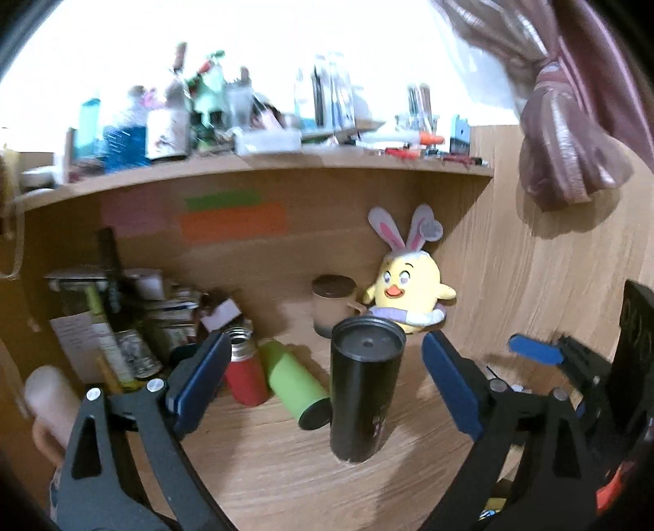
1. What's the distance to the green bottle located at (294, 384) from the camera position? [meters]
0.329 meters
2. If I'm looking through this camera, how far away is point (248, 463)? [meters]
0.246 meters
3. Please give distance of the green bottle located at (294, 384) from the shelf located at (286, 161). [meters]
0.292 meters
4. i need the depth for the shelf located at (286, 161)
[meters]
0.244 meters
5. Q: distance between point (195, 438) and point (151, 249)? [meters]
0.355 meters
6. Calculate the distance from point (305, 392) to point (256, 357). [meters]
0.084 meters
